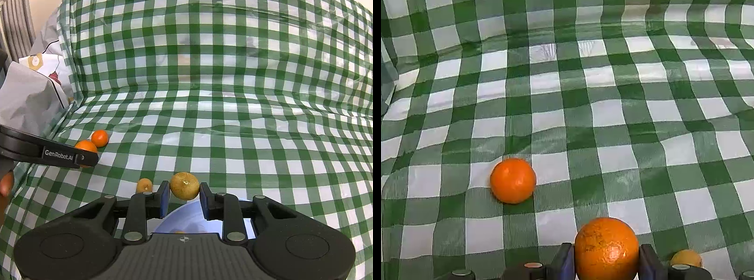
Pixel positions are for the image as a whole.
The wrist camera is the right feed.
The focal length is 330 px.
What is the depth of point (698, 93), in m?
0.371
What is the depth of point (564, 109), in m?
0.341
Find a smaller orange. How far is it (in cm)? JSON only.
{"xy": [513, 181], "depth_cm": 26.1}
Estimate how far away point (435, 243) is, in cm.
24.2
